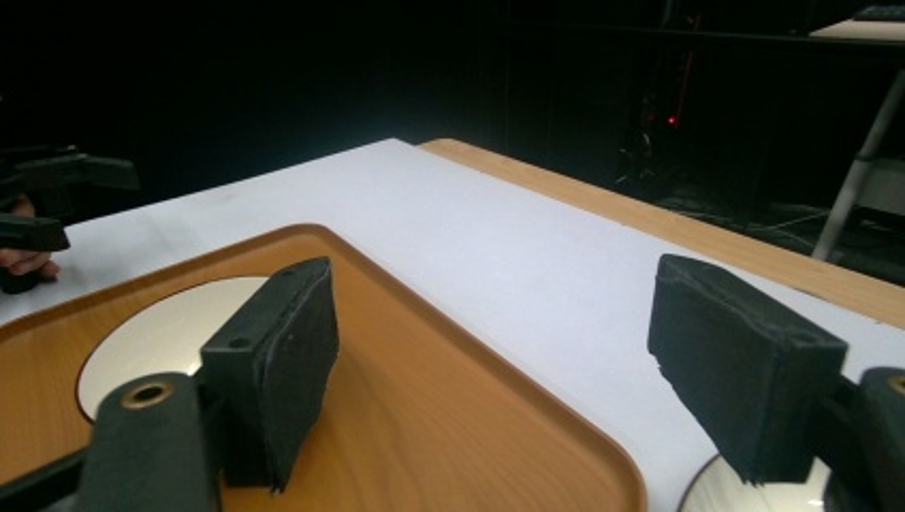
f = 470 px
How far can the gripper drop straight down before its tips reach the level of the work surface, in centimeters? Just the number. 15.4
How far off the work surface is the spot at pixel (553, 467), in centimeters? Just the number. 0.0
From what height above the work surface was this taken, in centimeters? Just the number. 21.9
